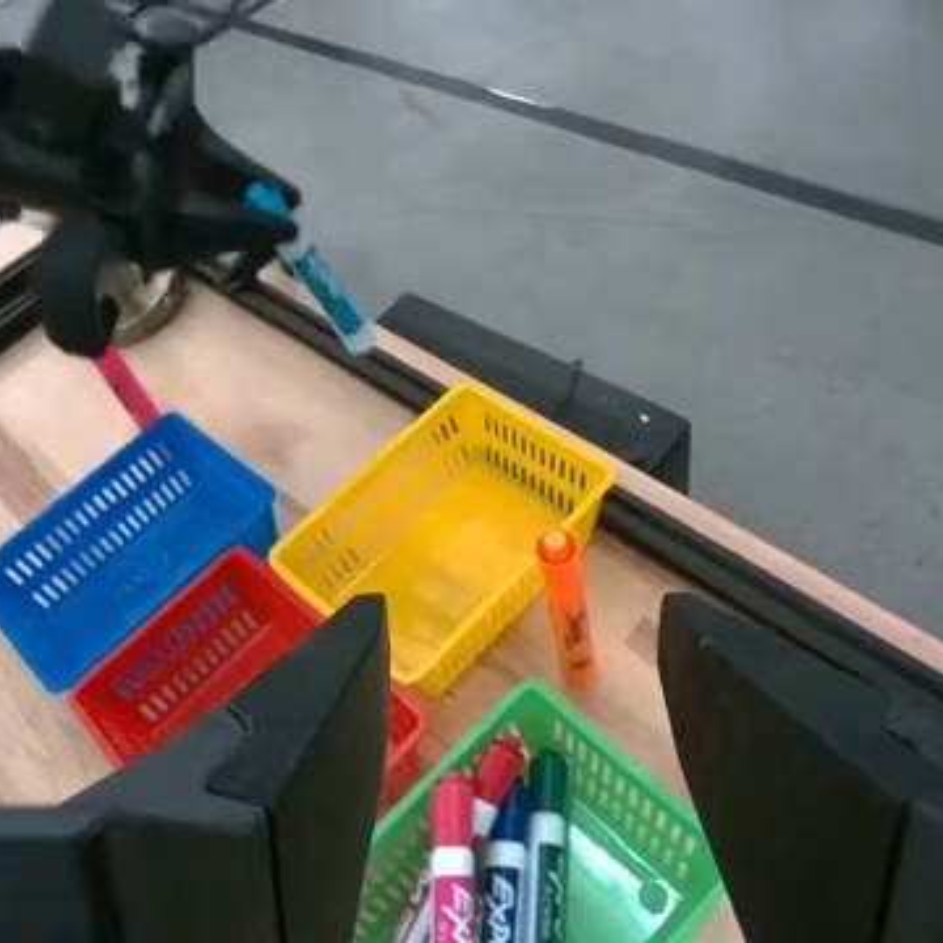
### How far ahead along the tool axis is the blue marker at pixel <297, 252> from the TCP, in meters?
Roughly 0.358 m ahead of the tips.

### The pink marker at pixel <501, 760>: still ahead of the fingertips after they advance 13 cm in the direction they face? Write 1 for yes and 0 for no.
1

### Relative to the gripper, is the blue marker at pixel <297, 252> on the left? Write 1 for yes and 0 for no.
1

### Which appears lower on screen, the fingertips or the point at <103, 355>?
The fingertips are lower in the 2D image.

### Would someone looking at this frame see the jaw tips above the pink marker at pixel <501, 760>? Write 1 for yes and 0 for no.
1.

